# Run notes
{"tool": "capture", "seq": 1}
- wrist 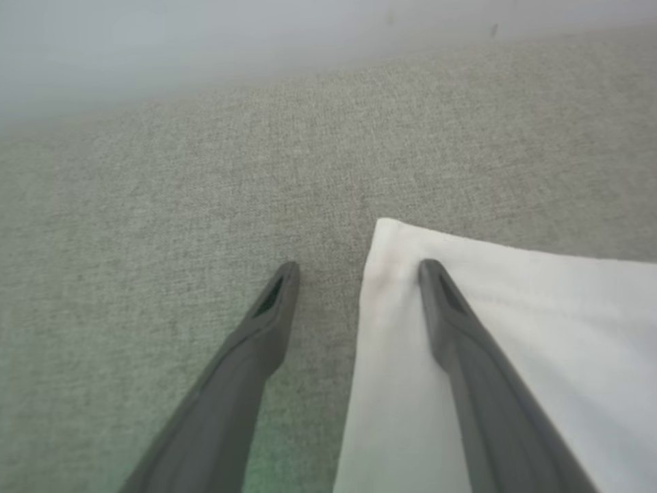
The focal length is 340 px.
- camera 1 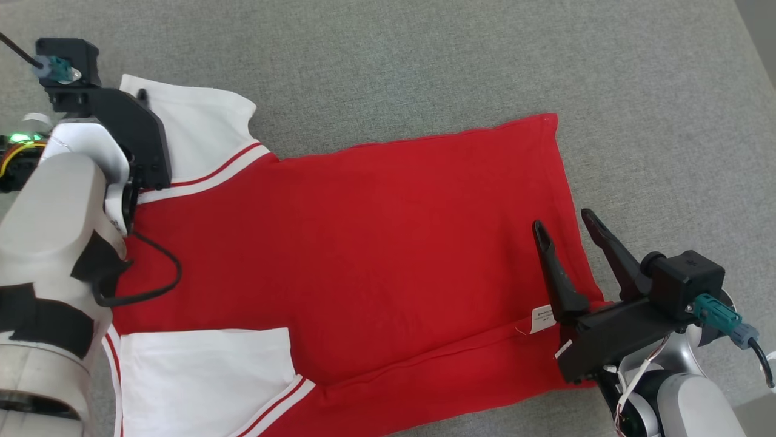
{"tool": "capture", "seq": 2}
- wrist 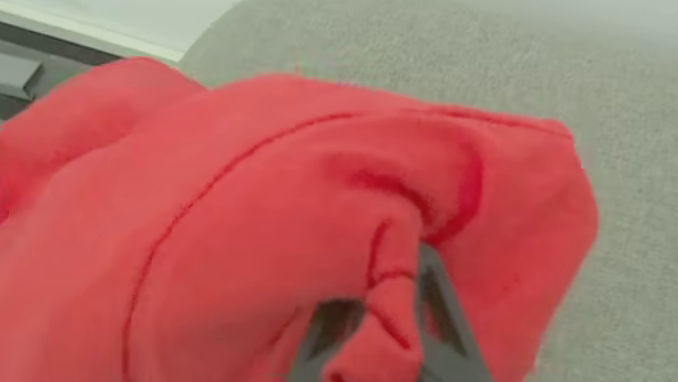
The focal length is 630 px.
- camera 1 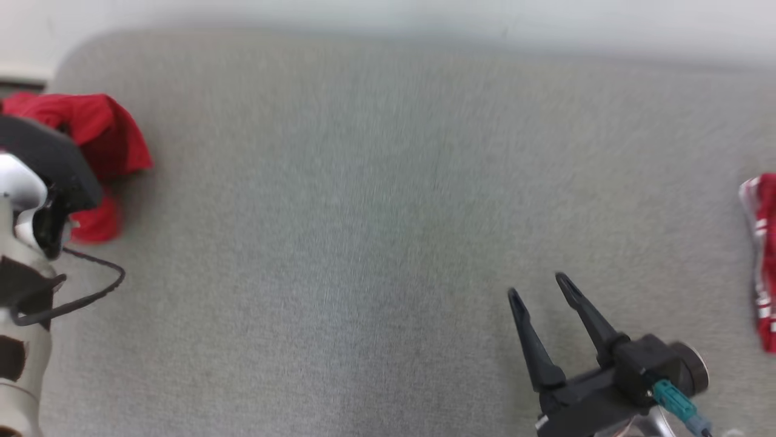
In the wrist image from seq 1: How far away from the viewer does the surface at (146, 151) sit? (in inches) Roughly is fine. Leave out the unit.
6
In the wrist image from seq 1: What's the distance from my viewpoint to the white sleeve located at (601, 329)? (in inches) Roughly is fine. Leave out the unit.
4
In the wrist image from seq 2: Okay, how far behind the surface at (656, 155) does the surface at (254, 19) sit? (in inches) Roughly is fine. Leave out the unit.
3
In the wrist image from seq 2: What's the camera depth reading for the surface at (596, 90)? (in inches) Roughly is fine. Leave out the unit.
12
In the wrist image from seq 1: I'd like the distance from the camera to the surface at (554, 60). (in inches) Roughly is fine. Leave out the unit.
6
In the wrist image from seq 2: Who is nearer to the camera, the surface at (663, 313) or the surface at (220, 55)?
surface at (663, 313)
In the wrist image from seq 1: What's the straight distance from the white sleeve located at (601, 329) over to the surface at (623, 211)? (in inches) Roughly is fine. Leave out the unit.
2
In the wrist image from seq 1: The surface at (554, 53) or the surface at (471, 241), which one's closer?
surface at (471, 241)
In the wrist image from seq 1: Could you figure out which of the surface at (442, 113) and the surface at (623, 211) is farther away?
surface at (442, 113)
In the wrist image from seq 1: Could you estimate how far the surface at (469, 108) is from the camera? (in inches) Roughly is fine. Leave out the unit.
5
